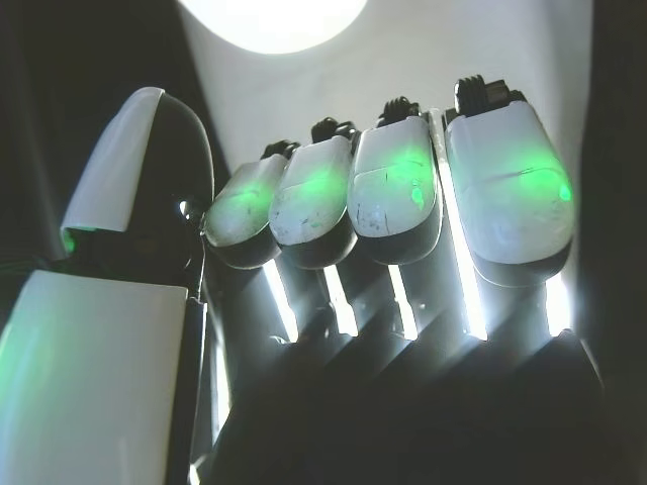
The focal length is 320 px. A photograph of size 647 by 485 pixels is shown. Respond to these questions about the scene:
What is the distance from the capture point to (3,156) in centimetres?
58.6

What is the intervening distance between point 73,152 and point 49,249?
0.21 meters

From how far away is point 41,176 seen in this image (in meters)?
0.62

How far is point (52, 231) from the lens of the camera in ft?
2.09

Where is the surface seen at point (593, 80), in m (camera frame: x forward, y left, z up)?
(0.397, -0.325, 0.215)

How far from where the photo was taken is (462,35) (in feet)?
1.41

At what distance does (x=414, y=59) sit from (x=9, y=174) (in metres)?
0.79

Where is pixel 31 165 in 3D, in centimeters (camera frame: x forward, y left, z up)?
(61.4, 63.5, 16.3)

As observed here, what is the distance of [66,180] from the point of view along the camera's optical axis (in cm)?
64.7

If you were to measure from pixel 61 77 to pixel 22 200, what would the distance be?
26.6cm

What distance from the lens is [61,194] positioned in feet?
2.11

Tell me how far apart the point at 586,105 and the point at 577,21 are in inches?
4.08

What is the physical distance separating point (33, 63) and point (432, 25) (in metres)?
0.77

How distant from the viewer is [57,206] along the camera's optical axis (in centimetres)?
64.1

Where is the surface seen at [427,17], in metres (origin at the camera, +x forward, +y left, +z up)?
(0.436, -0.117, 0.321)

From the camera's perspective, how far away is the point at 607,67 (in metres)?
0.39

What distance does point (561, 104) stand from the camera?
1.387ft
